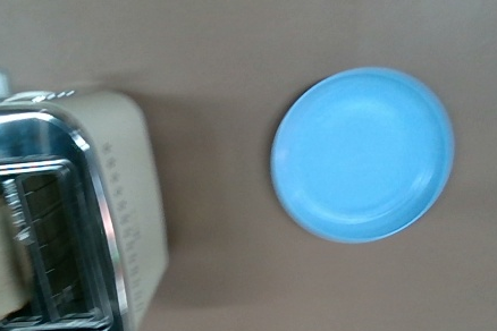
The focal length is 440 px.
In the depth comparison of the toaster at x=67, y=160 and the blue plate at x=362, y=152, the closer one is the toaster.
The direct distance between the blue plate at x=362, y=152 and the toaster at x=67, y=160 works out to 32.4 centimeters.
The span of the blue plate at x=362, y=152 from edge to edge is 20.5 centimeters.
